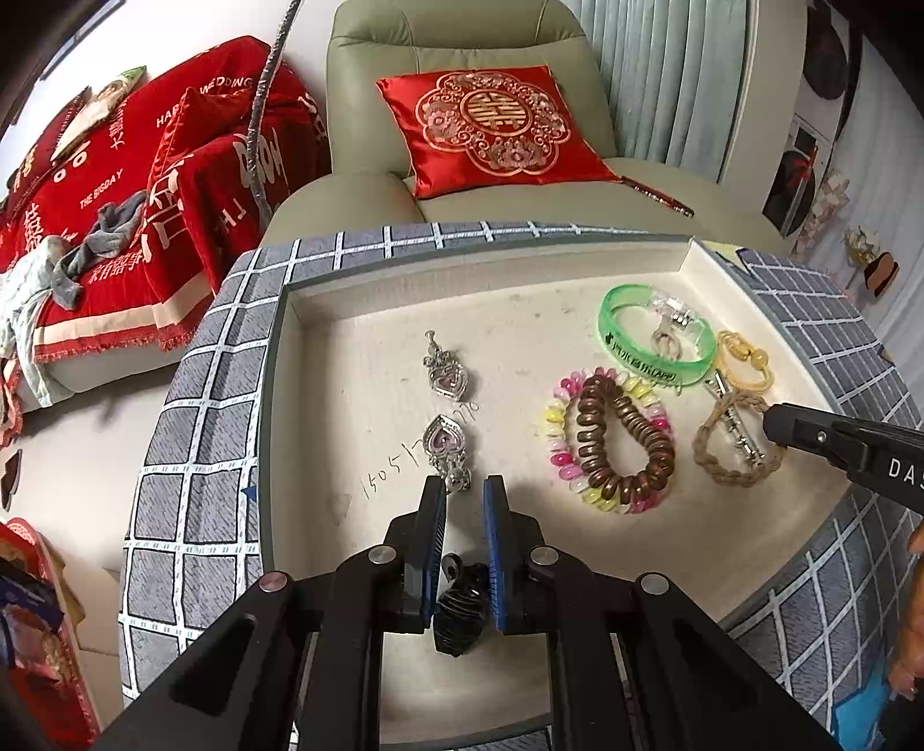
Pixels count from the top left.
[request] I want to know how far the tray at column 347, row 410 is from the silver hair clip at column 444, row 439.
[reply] about 2.0 inches
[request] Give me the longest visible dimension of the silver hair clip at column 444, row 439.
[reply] about 1.3 inches
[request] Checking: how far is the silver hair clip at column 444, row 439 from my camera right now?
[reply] about 5.7 inches
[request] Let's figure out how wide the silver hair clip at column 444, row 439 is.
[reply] about 0.6 inches
